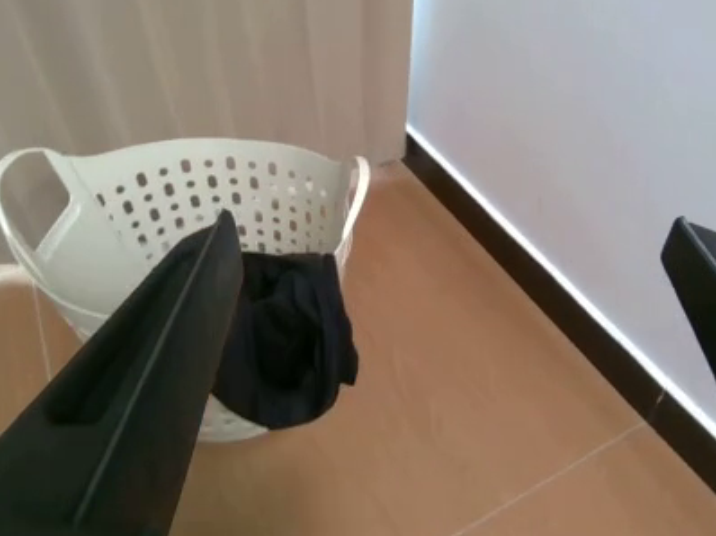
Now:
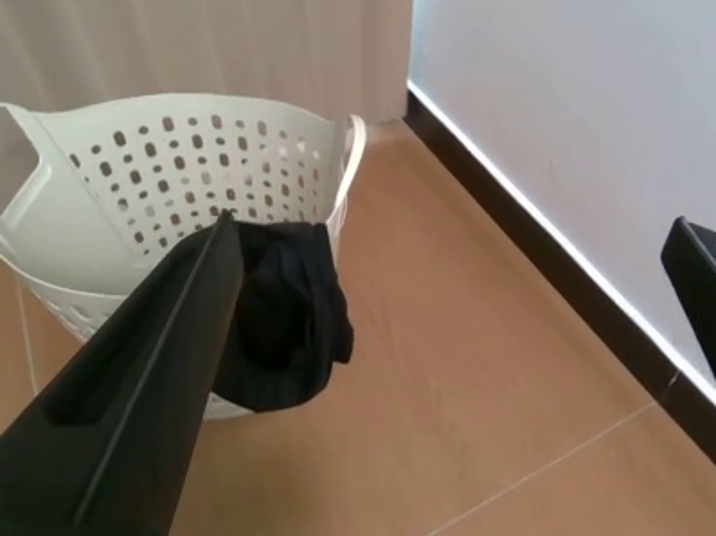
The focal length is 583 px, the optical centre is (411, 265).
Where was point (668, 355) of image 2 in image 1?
[654, 376]
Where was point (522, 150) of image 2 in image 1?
[513, 187]
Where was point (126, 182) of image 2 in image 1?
[146, 219]
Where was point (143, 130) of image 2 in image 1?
[162, 171]
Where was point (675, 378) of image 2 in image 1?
[661, 397]
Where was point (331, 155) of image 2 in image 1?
[337, 193]
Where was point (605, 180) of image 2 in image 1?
[589, 213]
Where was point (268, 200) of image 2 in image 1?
[277, 235]
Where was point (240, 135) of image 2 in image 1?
[251, 175]
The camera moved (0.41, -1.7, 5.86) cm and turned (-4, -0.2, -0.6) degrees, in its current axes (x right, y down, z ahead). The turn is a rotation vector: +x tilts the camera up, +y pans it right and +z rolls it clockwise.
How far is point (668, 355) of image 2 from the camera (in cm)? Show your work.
Same point in image 1: (654, 376)
Lens distortion: small
Without the rotation = (654, 376) rotated by (4, 0.2, 0.6) degrees = (653, 337)
Disparity in y = 337 - 355 = -18 px
Pixels from centre = 337 - 265 = 72 px
Depth = (focal length · move down - pixels from centre · move ahead) / disparity = (583 · (-1.7) - 72 · 5.86) / (-18) = (-991.1 - 421.92) / (-18) = -1413.02 / (-18) = 78.5 cm
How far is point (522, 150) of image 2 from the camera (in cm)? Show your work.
Same point in image 1: (513, 187)
Lens distortion: small
Without the rotation = (513, 187) rotated by (4, 0.2, 0.6) degrees = (517, 146)
Disparity in x = 517 - 522 = -5 px, too small to triangulate
Depth ≈ 86.8 cm
